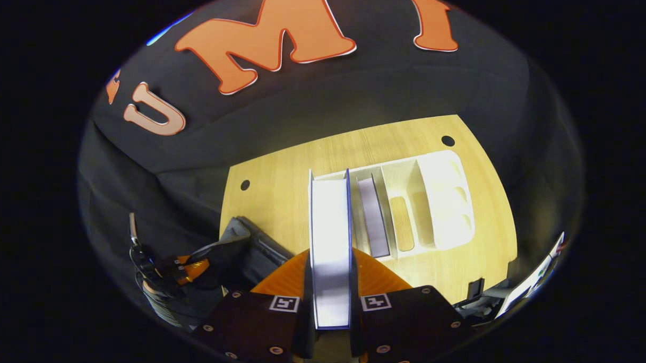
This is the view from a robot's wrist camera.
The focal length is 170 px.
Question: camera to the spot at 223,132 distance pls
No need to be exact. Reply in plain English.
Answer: Roughly 54 cm from the viewpoint.

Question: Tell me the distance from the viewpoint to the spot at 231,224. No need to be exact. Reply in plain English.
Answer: 57 cm.

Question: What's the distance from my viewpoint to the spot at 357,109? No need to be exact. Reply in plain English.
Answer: It's about 52 cm away.

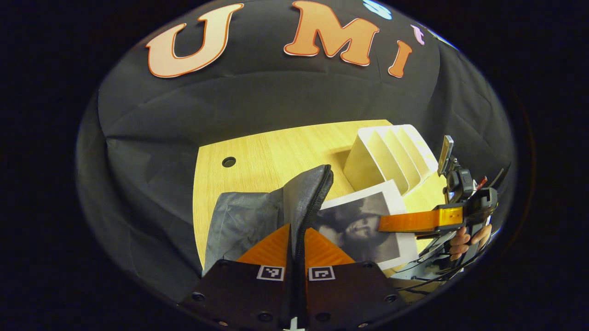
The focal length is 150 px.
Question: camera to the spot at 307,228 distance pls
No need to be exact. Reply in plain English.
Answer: Roughly 13 cm from the viewpoint.

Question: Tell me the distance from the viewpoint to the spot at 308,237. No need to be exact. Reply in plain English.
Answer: 11 cm.

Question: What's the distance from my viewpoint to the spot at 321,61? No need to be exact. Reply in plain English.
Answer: It's about 38 cm away.

